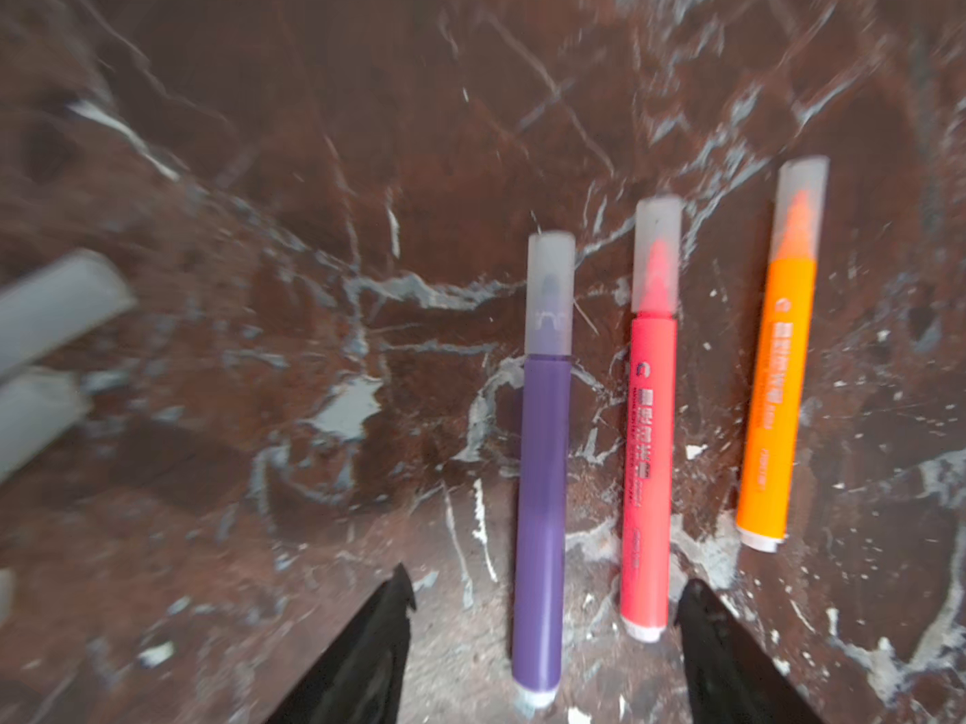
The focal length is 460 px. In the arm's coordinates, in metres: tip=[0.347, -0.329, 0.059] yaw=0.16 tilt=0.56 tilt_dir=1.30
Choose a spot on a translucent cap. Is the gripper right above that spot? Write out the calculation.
Translucent cap: at (548, 338)
Spot straight below the gripper: (493, 519)
Offset right in the image ≈ 0.015 m
Offset up in the image ≈ 0.054 m
Image right, in the arm's axes = (cos(yaw), sin(yaw)) = (cos(0.16), sin(0.16)) = (0.987, 0.159)
Image up, in the arm's axes = (-sin(yaw), cos(yaw)) = (-0.159, 0.987)
Move = offset right × image right + offset up × image up = 0.015 × (0.987, 0.159) + 0.054 × (-0.159, 0.987) = (0.006, 0.056) m
New position = tip + move = (0.347, -0.329) + (0.006, 0.056) = (0.353, -0.273) m
Distance to move = √(0.006² + 0.056²) = 0.056 m
Lined up (within 0.02 m)? 0.056 ≥ 0.02, so no
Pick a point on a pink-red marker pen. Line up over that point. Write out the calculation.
Pink-red marker pen: at (649, 464)
Spot straight below the gripper: (493, 519)
Offset right in the image ≈ 0.048 m
Offset up in the image ≈ 0.017 m
Image right, in the arm's axes = (cos(yaw), sin(yaw)) = (cos(0.16), sin(0.16)) = (0.987, 0.159)
Image up, in the arm's axes = (-sin(yaw), cos(yaw)) = (-0.159, 0.987)
Move = offset right × image right + offset up × image up = 0.048 × (0.987, 0.159) + 0.017 × (-0.159, 0.987) = (0.045, 0.024) m
New position = tip + move = (0.347, -0.329) + (0.045, 0.024) = (0.392, -0.305) m
Distance to move = √(0.045² + 0.024²) = 0.051 m
Lined up to begin with (within 0.02 m)? 0.051 ≥ 0.02, so no
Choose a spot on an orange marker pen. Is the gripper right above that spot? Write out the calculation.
Orange marker pen: at (799, 207)
Spot straight below the gripper: (493, 519)
Offset right in the image ≈ 0.111 m
Offset up in the image ≈ 0.101 m
Image right, in the arm's axes = (cos(yaw), sin(yaw)) = (cos(0.16), sin(0.16)) = (0.987, 0.159)
Image up, in the arm's axes = (-sin(yaw), cos(yaw)) = (-0.159, 0.987)
Move = offset right × image right + offset up × image up = 0.111 × (0.987, 0.159) + 0.101 × (-0.159, 0.987) = (0.093, 0.117) m
New position = tip + move = (0.347, -0.329) + (0.093, 0.117) = (0.440, -0.212) m
Distance to move = √(0.093² + 0.117²) = 0.149 m
Lined up (within 0.02 m)? 0.149 ≥ 0.02, so no
